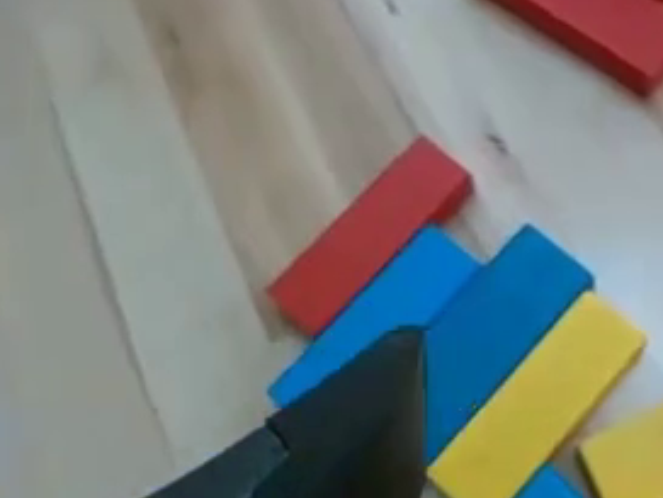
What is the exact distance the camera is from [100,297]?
0.303m

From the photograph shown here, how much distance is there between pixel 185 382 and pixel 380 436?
0.212m

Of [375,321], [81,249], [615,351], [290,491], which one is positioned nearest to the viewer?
[290,491]

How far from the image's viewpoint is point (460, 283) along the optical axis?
0.826 feet

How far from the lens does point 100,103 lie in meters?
0.335

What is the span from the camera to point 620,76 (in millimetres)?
271

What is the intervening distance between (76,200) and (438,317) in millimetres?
152

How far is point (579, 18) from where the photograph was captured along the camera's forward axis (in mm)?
273

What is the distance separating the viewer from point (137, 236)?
30.8cm

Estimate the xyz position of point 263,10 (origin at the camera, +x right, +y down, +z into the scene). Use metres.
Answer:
(-0.026, -0.097, 0.330)

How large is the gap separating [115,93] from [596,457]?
0.232 m

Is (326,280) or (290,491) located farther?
(326,280)

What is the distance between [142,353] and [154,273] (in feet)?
0.096

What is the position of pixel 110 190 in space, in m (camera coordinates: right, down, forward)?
(-0.081, -0.022, 0.319)

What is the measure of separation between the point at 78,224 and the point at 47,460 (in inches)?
3.34

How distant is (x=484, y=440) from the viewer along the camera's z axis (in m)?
0.233

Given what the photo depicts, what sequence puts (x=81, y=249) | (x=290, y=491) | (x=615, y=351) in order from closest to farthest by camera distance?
(x=290, y=491), (x=615, y=351), (x=81, y=249)

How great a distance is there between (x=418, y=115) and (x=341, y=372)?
214 millimetres

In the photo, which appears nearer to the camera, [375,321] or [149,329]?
[375,321]

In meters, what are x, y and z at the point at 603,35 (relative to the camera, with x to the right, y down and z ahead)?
(0.097, -0.076, 0.268)

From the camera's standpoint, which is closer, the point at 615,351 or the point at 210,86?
the point at 615,351

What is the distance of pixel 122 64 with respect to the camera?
0.340 meters

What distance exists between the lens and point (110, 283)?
30.5cm
